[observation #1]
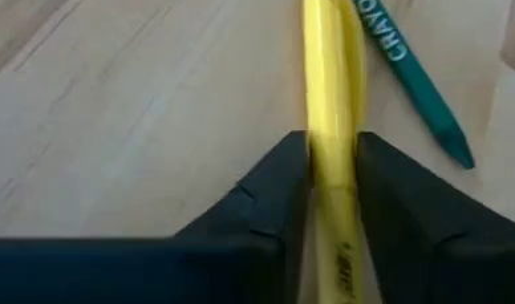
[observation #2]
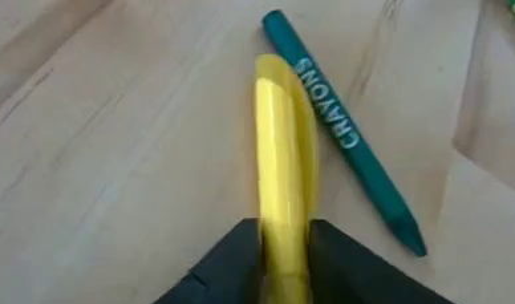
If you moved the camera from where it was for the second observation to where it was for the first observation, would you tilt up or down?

down

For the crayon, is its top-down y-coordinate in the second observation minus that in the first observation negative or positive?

positive

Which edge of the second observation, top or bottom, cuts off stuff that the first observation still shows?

bottom

